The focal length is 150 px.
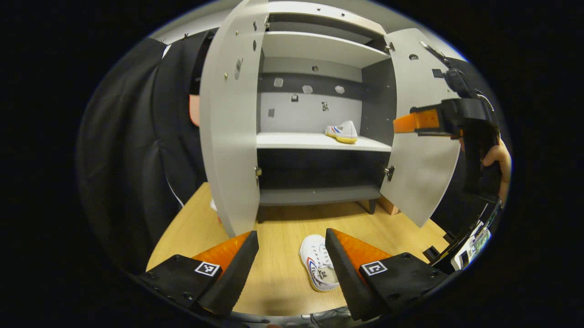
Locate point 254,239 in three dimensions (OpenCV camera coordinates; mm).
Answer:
(-38, 87, 130)

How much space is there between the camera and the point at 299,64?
487 mm

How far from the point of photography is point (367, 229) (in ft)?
1.413

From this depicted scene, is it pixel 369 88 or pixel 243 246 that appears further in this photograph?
pixel 369 88

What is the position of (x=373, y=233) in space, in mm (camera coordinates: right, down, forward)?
(292, 276, 406)

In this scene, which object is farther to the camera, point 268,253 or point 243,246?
point 268,253

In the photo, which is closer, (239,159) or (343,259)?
(343,259)

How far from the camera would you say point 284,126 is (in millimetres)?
603

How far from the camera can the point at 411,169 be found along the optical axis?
0.324 meters

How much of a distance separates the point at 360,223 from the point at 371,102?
0.565 meters

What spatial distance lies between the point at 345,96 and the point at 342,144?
373mm

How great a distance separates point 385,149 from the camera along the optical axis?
0.397 metres

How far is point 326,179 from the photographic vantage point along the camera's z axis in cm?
57.9

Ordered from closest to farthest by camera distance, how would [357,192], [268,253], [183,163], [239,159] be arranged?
[239,159]
[268,253]
[357,192]
[183,163]

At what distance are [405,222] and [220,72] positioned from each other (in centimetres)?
75.7

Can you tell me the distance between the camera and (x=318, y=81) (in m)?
0.531

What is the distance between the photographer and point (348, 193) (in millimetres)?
475

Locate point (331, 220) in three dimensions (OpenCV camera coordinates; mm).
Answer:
(150, 234, 497)

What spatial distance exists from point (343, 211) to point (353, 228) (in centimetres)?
10.9

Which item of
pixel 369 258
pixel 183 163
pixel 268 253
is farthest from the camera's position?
pixel 183 163

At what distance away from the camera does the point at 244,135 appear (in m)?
0.266

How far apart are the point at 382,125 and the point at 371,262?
0.552 m

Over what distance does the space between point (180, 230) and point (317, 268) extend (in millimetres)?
494
